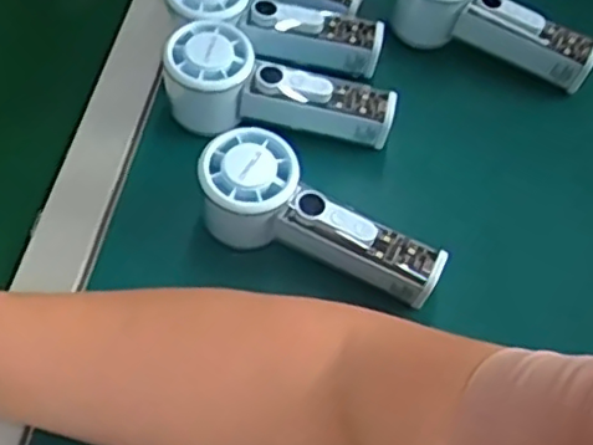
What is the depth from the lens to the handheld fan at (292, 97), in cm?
49.2
